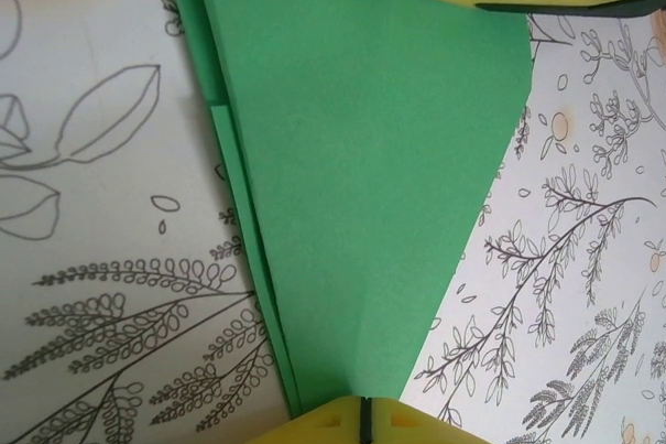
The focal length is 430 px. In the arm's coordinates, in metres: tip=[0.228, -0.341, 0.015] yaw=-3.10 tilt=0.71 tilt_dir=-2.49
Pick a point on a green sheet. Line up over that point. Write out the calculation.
Green sheet: pixel (372, 109)
Going straight down, the gripper lands at: (355, 415)
Error right in the image ≈ 0.003 m
Error up in the image ≈ 0.067 m
Image right, in the arm's axes = (cos(yaw), sin(yaw)) = (cos(-3.10), sin(-3.10)) = (-0.999, -0.042)
Image up, in the arm's axes = (-sin(yaw), cos(yaw)) = (0.042, -0.999)
Move = error right * image right + error up * image up = 0.003 * (-0.999, -0.042) + 0.067 * (0.042, -0.999) = (0.000, -0.067) m
Goal = tip + move = (0.228, -0.341) + (0.000, -0.067) = (0.228, -0.408) m
Distance to move = sqrt(0.000^2 + (-0.067)^2) = 0.067 m
Lined up before moving (within 0.02 m)? 0.067 >= 0.02, so no
